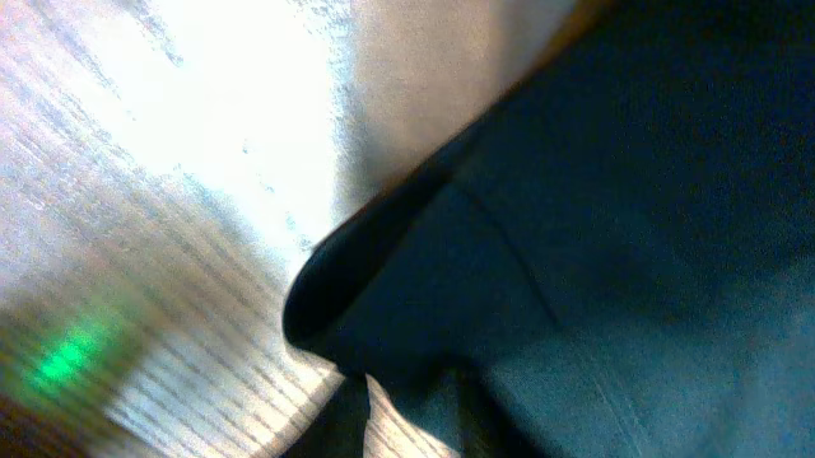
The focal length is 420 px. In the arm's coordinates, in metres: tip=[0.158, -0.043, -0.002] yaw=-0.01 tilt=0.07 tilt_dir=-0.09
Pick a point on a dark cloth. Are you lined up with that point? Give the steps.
Dark cloth: at (581, 261)
Where the gripper would land: (405, 358)
Error right in the image ≈ 0.040 m
Error up in the image ≈ 0.025 m
Image right, in the arm's axes = (cos(yaw), sin(yaw)) = (cos(-0.01), sin(-0.01)) = (1.000, -0.010)
Image up, in the arm's axes = (-sin(yaw), cos(yaw)) = (0.010, 1.000)
Move = error right · image right + error up · image up = 0.040 · (1.000, -0.010) + 0.025 · (0.010, 1.000) = (0.040, 0.025) m
Goal = tip + move = (0.158, -0.043) + (0.040, 0.025) = (0.198, -0.018) m
Distance to move = √(0.040² + 0.025²) = 0.047 m
Lined up (within 0.02 m)? 0.047 ≥ 0.02, so no
